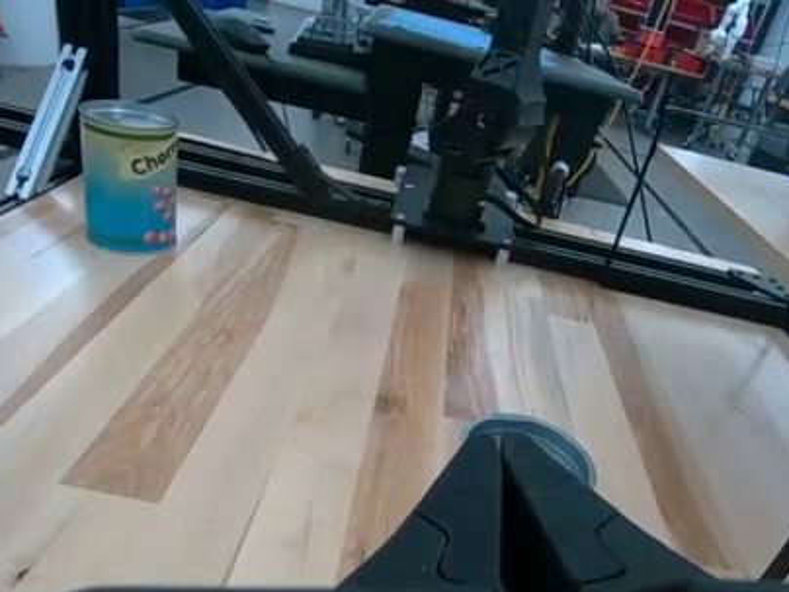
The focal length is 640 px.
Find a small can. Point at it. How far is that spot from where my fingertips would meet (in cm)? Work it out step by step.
Where the fingertips would meet: pixel (495, 464), depth ~ 10.9 cm
Small can: pixel (129, 133), depth ~ 44.4 cm
Forward = object depth - fingertip depth = 44.4 - 10.9 = 33.5 cm
Right of the fingertips ~ -22.4 cm
Down from the fingertips ~ -17.4 cm
Total distance = sqrt(forward**2 + right**2 + down**2) = sqrt(33.5**2 + (-22.4)**2 + (-17.4)**2) = 43.9 cm
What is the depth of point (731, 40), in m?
4.08
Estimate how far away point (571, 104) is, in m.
1.08
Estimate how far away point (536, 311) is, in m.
0.57
